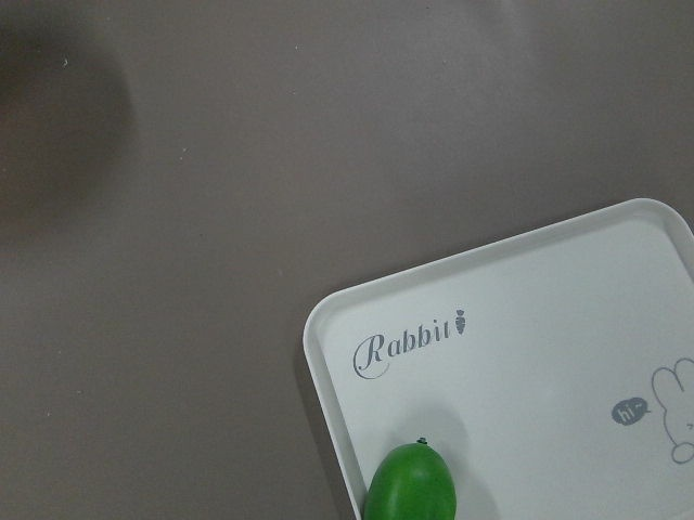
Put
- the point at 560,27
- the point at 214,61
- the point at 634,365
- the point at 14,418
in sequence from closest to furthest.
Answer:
the point at 14,418 < the point at 634,365 < the point at 214,61 < the point at 560,27

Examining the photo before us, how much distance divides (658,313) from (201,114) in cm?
37.6

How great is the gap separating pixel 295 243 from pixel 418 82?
0.17 meters

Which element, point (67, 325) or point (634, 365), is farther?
point (634, 365)

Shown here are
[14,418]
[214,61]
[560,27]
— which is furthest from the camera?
[560,27]

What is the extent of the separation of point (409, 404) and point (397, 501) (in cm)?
6.8

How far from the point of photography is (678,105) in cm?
43.1

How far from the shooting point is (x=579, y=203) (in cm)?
39.6

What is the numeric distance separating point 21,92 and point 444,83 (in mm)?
331

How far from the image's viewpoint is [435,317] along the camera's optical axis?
1.172ft

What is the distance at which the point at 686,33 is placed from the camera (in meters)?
0.46

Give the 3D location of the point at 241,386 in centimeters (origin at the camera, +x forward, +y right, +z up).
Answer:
(33.4, -7.0, -8.2)

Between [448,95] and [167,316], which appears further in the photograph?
[448,95]

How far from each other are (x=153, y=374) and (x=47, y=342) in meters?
0.07

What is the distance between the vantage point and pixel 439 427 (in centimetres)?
33.6

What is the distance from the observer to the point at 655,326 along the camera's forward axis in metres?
0.37

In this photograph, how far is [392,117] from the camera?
404 mm

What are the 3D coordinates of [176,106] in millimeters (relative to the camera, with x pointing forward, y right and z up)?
(390, -132, 121)

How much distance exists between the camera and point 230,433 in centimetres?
32.5

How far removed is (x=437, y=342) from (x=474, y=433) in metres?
0.06

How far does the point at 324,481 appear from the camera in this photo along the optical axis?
322 millimetres

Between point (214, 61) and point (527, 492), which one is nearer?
point (527, 492)

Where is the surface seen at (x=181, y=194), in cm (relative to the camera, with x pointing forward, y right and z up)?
(36.9, -12.1, 5.0)
